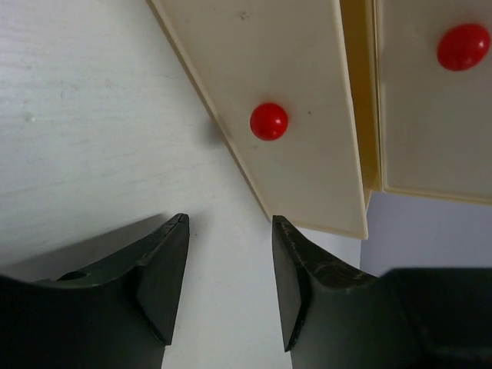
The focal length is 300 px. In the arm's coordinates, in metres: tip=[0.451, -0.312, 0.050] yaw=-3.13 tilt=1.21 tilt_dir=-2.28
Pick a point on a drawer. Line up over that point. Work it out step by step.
Drawer: pixel (434, 108)
Where the gripper would land: (181, 215)
Gap right in the image ≈ 0.076 m
Gap up in the image ≈ 0.059 m
Image right, in the arm's axes = (cos(yaw), sin(yaw)) = (cos(-3.13), sin(-3.13)) = (-1.000, -0.012)
Image up, in the arm's axes = (-sin(yaw), cos(yaw)) = (0.012, -1.000)
Move = gap right × image right + gap up × image up = 0.076 × (-1.000, -0.012) + 0.059 × (0.012, -1.000) = (-0.075, -0.060) m
Target = tip + move = (0.451, -0.312) + (-0.075, -0.060) = (0.376, -0.372) m
Distance to move = √((-0.075)² + (-0.060)²) = 0.096 m
Lined up already (within 0.02 m)? 0.096 ≥ 0.02, so no
